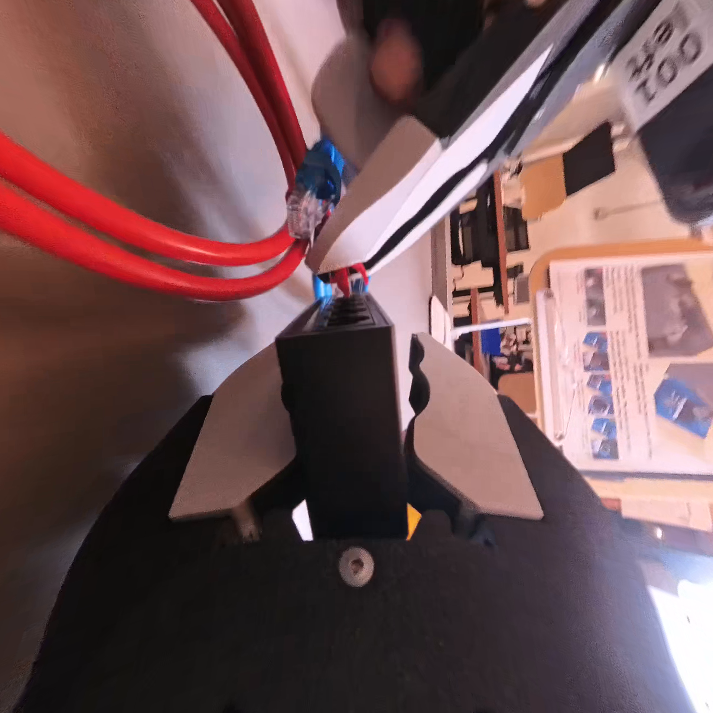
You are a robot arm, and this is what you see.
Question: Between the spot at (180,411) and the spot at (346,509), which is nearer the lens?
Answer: the spot at (346,509)

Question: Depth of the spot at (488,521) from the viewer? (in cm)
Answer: 6.0 cm

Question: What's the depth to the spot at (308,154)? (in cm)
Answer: 10.8 cm

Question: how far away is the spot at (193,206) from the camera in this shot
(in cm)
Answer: 11.7 cm

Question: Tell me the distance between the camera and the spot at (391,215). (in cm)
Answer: 9.8 cm

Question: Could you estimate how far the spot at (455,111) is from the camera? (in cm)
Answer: 8.1 cm

